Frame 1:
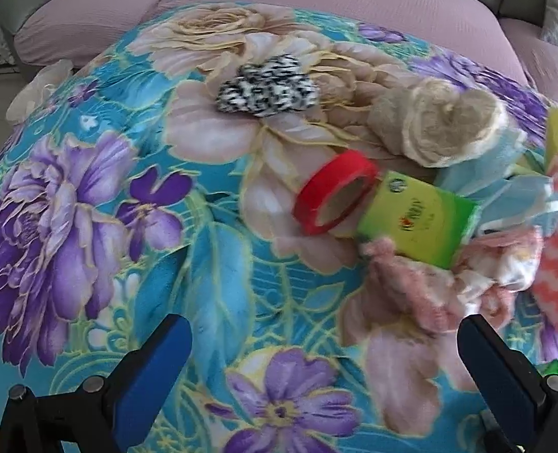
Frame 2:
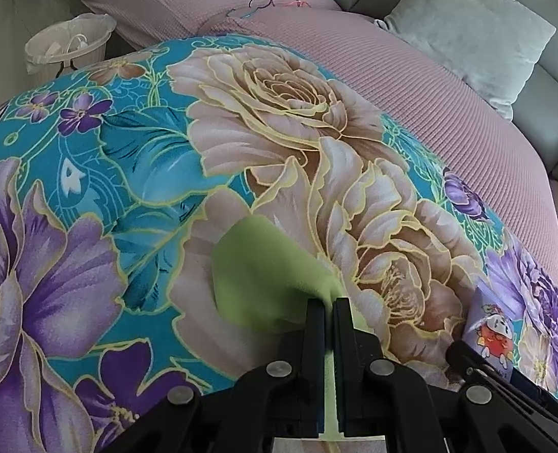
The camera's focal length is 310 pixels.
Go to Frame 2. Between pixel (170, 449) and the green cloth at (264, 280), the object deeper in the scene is the green cloth at (264, 280).
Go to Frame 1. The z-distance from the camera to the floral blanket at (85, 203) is 21.0cm.
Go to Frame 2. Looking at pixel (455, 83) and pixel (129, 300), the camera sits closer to pixel (129, 300).
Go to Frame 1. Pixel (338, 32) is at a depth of 33.1cm.
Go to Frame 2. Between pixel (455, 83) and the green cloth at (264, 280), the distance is 63.4cm.
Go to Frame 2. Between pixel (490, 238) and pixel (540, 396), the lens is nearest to pixel (540, 396).
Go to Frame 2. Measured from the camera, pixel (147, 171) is 18.6cm away.
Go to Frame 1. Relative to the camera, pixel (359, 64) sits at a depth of 29.4cm.
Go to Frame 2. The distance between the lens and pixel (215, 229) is 18.2cm.
